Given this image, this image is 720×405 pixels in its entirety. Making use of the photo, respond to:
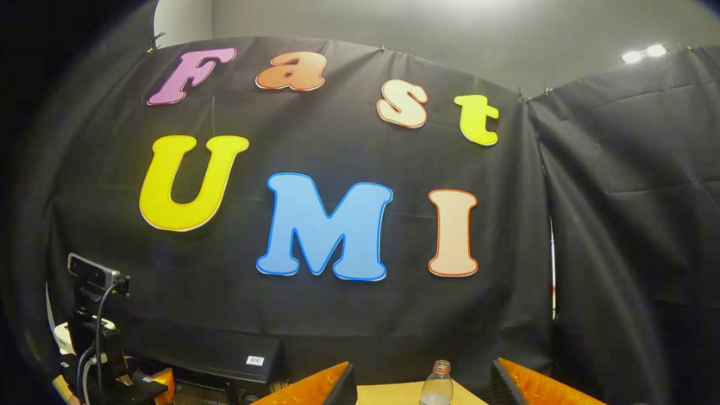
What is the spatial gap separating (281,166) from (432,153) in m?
0.409

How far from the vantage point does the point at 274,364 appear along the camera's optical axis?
41.5 cm

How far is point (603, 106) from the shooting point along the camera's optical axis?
0.607 metres

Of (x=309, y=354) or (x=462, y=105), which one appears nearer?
(x=309, y=354)

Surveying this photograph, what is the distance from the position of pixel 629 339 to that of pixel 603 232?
0.398m

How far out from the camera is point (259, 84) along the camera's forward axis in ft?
2.333

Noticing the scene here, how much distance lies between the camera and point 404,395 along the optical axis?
521mm

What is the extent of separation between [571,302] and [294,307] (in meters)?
0.821

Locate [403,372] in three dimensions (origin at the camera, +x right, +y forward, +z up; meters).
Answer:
(0.095, 0.582, -0.497)

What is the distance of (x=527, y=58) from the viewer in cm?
105.0

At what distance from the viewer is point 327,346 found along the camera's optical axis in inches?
22.42

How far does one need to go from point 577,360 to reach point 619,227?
0.519m

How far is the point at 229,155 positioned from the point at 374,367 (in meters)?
0.705

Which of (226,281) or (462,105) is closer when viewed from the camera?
(226,281)

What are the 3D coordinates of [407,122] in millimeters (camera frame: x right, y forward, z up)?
(125, 765, 266)

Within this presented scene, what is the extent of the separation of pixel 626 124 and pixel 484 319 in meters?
0.851

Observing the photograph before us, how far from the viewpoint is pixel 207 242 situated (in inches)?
22.73

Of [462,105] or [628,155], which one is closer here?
[628,155]

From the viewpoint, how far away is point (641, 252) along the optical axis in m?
0.453

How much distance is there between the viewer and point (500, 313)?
2.238 ft

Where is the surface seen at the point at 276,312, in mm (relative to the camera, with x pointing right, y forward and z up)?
(-204, 568, -271)
